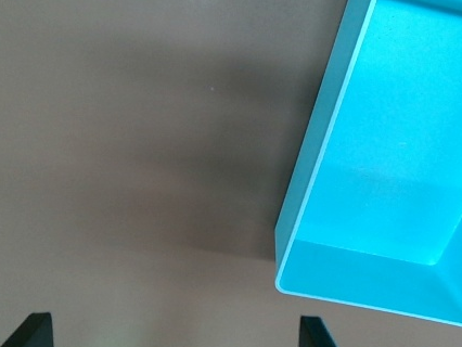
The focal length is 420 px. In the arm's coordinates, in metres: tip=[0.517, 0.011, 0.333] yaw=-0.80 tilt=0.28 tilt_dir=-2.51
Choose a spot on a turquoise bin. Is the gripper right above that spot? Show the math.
Turquoise bin: at (319, 162)
Where the gripper would land: (206, 114)
Error right in the image ≈ 0.109 m
Error up in the image ≈ -0.022 m
Image right, in the arm's axes = (cos(yaw), sin(yaw)) = (cos(-0.80), sin(-0.80)) = (0.697, -0.717)
Image up, in the arm's axes = (-sin(yaw), cos(yaw)) = (0.717, 0.697)
Move = error right × image right + error up × image up = 0.109 × (0.697, -0.717) + (-0.022) × (0.717, 0.697) = (0.060, -0.093) m
Goal = tip + move = (0.517, 0.011) + (0.060, -0.093) = (0.577, -0.082) m
Length of the move = √(0.060² + (-0.093)²) = 0.111 m
Lined up (within 0.02 m)? 0.111 ≥ 0.02, so no
